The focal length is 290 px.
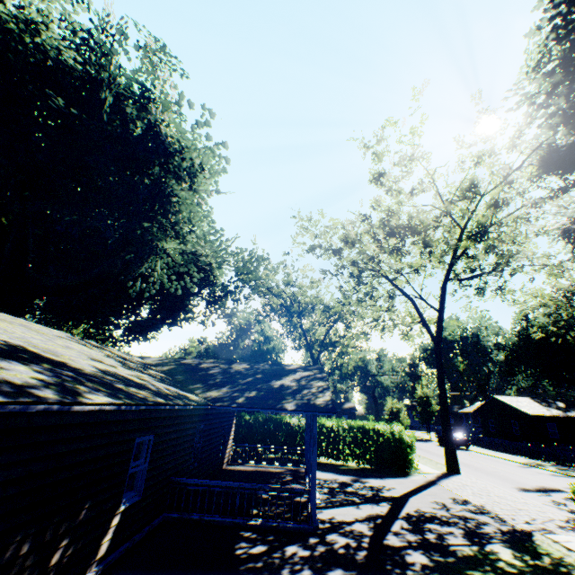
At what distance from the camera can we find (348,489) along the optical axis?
14.5m

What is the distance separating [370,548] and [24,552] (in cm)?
833

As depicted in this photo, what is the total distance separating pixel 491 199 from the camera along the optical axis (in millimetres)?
21969

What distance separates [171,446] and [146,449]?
1.57 meters

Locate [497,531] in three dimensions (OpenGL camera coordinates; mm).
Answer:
(7456, -8670, -10219)

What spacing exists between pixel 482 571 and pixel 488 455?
30.8 m

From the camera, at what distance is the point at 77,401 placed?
3.88 metres

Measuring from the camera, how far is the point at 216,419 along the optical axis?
1514 centimetres

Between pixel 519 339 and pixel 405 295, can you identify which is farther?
pixel 519 339

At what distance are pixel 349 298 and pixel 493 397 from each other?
29116 millimetres

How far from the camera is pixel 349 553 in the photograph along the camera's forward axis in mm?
7992

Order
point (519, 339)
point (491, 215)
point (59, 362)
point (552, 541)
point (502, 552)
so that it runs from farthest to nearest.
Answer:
1. point (519, 339)
2. point (491, 215)
3. point (552, 541)
4. point (502, 552)
5. point (59, 362)

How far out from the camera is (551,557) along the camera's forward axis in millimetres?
8508

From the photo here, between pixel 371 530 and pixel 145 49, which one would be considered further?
pixel 145 49

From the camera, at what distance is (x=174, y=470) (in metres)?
10.2

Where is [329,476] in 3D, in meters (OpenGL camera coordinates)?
(2.45, -11.11, -16.89)

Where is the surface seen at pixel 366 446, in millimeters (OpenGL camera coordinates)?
(5460, -11076, -19969)

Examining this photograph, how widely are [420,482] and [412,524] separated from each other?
758 cm

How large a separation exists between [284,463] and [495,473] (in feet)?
50.1

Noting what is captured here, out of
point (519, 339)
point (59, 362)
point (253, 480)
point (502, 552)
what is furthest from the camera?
point (519, 339)

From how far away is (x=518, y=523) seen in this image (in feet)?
36.4

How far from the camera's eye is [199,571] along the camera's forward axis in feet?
22.1

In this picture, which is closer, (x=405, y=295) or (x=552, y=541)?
(x=552, y=541)
